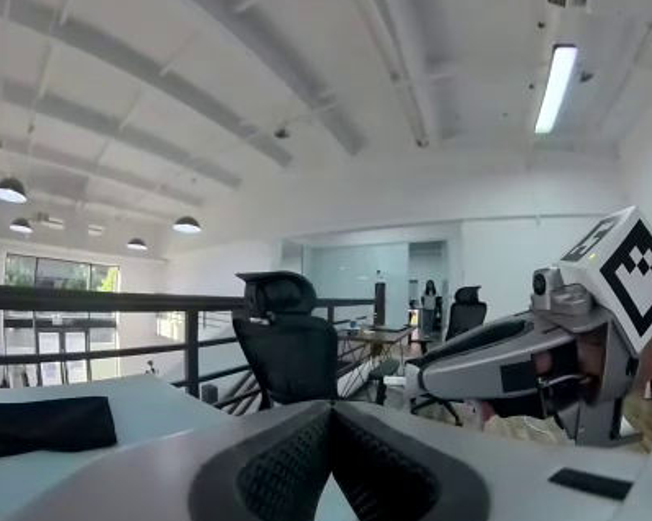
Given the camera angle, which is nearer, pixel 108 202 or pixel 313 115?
pixel 313 115

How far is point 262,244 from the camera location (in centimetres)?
485.5

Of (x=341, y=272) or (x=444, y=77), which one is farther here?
(x=341, y=272)

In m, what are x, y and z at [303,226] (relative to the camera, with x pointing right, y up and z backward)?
(-0.400, 0.613, -4.449)

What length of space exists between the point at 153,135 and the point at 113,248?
3025 millimetres

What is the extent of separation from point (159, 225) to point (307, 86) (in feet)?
18.89

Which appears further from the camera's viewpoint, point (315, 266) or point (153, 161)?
point (315, 266)

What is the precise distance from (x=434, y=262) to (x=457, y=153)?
2.19 metres

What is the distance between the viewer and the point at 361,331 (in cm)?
209.5

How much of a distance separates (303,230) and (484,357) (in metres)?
4.38

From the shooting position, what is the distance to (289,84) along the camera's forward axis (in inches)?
103.24

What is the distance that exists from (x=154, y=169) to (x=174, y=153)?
0.70 metres

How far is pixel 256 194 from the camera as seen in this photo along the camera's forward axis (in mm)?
5118

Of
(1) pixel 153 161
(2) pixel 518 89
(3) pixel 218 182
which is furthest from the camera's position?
(3) pixel 218 182

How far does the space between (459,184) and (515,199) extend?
0.82 metres

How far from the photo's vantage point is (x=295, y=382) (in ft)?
2.88

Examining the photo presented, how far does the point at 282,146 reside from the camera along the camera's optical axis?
4306 mm

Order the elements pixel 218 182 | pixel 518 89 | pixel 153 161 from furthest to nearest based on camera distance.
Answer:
pixel 218 182
pixel 153 161
pixel 518 89

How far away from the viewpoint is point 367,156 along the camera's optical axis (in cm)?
406.4

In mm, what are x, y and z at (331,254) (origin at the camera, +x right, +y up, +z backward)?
(128, 132, -5509)

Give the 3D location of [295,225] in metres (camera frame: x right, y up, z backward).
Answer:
(-0.560, 0.657, -4.535)

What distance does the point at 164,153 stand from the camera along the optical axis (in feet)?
12.70

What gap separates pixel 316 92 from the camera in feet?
9.80
